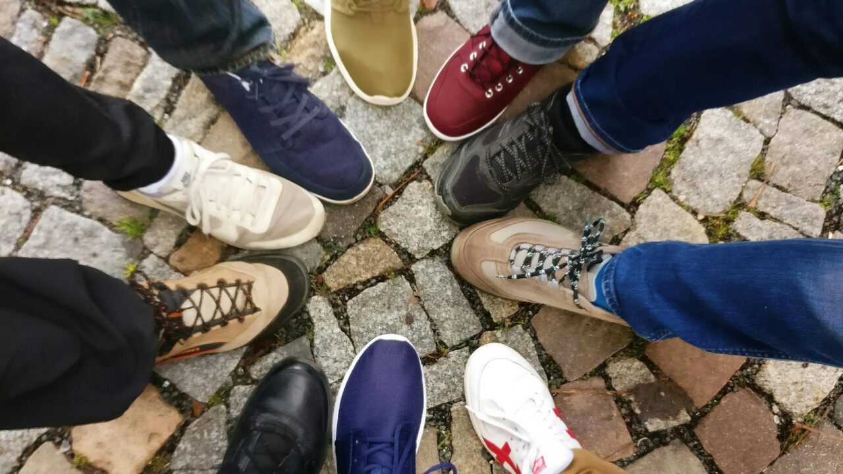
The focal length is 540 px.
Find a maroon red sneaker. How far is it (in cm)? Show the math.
Position in the image: (474, 87)
Edges: (433, 131), (508, 54)
Span in pixels = √((508 − 433)² + (131 − 54)²) = 107 px
True span ≈ 14.7 cm
Depth = focal length × true span ÷ span in pixels = 540 × 14.7 ÷ 107 = 74.2 cm
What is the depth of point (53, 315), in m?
0.501
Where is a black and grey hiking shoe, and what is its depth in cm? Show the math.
Position in the image: (510, 161)
Edges: (442, 209), (572, 119)
Span in pixels = √((572 − 442)² + (209 − 119)²) = 158 px
True span ≈ 21.2 cm
Depth = focal length × true span ÷ span in pixels = 540 × 21.2 ÷ 158 = 72.5 cm
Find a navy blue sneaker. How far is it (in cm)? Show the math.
Position in the image: (294, 130)
Edges: (226, 72), (364, 194)
Span in pixels = √((364 − 226)² + (194 − 72)²) = 184 px
True span ≈ 24.6 cm
Depth = focal length × true span ÷ span in pixels = 540 × 24.6 ÷ 184 = 72.2 cm
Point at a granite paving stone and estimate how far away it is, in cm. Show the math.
Position in the image: (78, 242)
Edges: (32, 230), (133, 257)
Span in pixels = √((133 − 32)² + (257 − 230)²) = 105 px
True span ≈ 14.1 cm
Depth = focal length × true span ÷ span in pixels = 540 × 14.1 ÷ 105 = 72.5 cm
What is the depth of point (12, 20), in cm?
74.4
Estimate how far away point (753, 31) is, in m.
0.496
